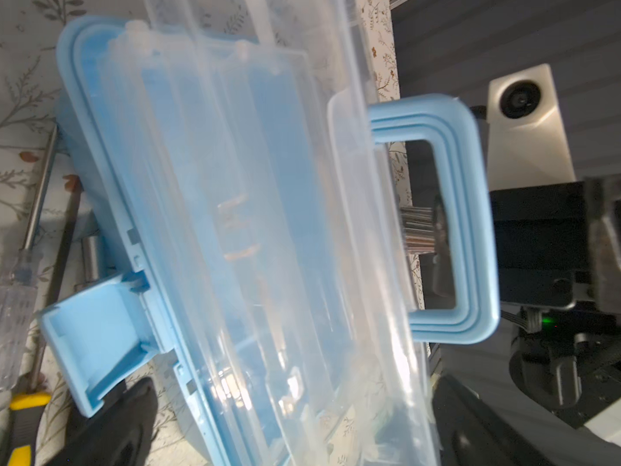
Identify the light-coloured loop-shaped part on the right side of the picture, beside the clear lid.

It is a light blue plastic carrying handle.

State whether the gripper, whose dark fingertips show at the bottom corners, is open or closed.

Open

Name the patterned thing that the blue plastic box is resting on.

A floral-patterned cloth or covering

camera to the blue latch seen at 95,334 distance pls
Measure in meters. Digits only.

0.142

